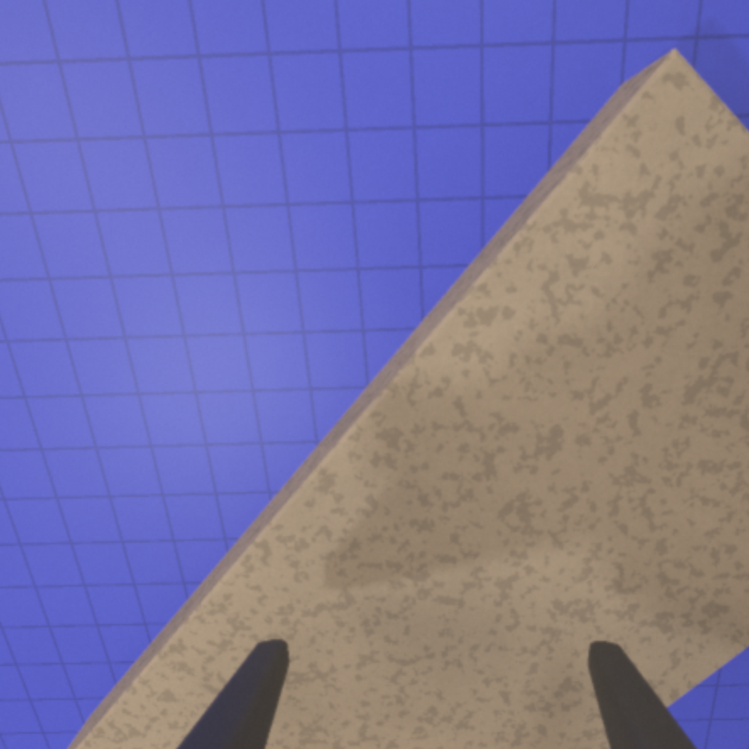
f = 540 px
the box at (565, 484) side relative to gripper (left/right) - Right
the point at (311, 202) horizontal side vs hand - Left
the point at (73, 491) alignment move from the gripper axis - Left 9 cm, up 1 cm
horizontal and vertical fingertip correction for the point at (98, 256) - Left 7 cm, up 6 cm
the point at (311, 202) height off gripper centerline, wrist view - Up 7 cm
